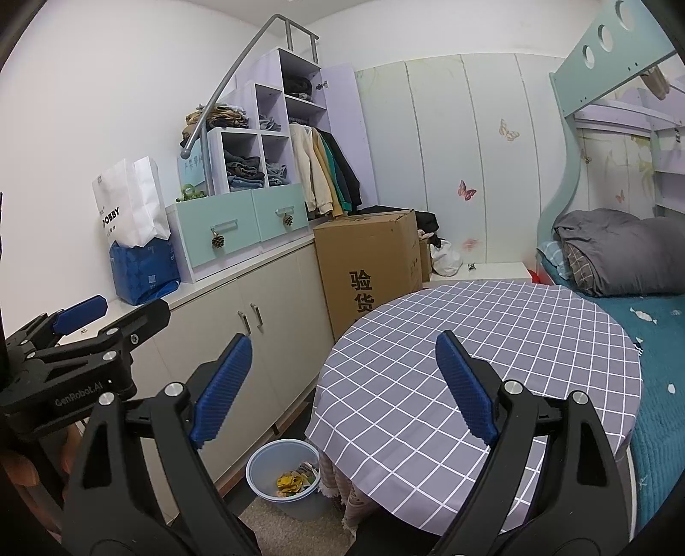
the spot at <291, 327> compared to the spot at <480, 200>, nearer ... The spot at <291, 327>.
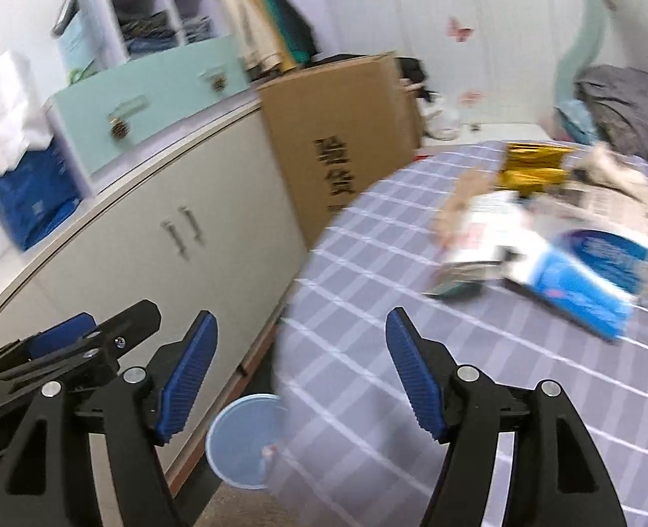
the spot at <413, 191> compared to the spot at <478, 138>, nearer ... The spot at <413, 191>.
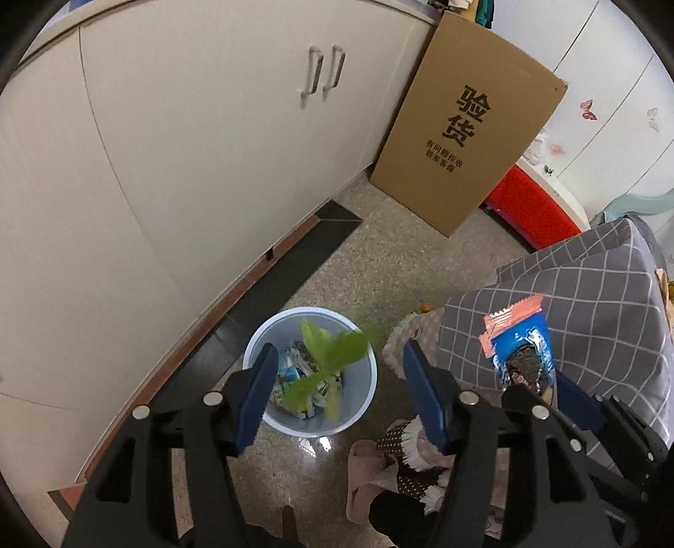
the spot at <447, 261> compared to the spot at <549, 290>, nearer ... The spot at <549, 290>.
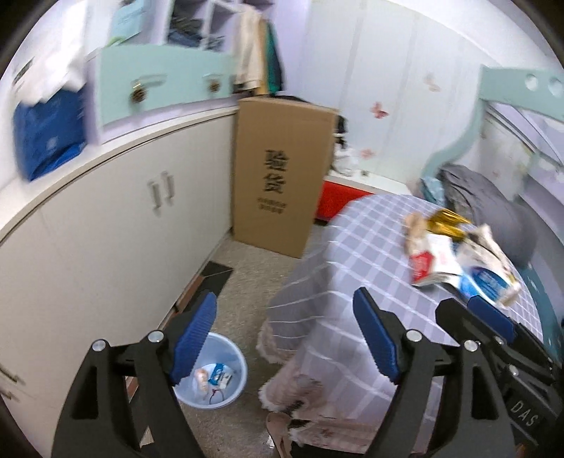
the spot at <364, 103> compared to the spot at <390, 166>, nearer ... The spot at <364, 103>.
